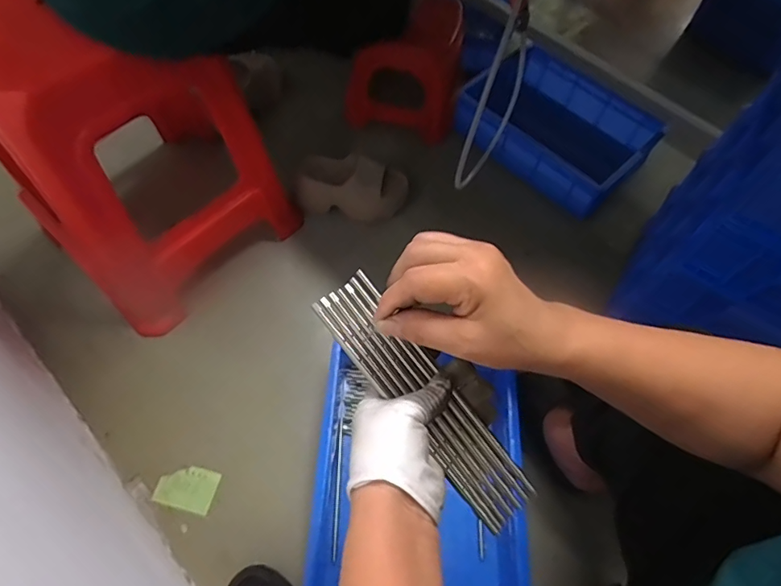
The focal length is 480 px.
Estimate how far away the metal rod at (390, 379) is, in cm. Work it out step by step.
Opposite edges: (314, 303), (509, 516)
Physical size across the view ~ 21.8 cm
Size in pixels = sqrt((509 - 314)**2 + (516 - 303)**2) = 289 px
Depth = focal length * physical size / size in pixels = 480 * 21.8 / 289 = 36.2 cm
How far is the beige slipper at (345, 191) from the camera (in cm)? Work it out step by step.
Opposite edges: (296, 177), (408, 194)
Physical size across the view ~ 23.4 cm
Size in pixels = sqrt((408 - 296)**2 + (194 - 177)**2) = 113 px
Depth = focal length * physical size / size in pixels = 480 * 23.4 / 113 = 99.4 cm
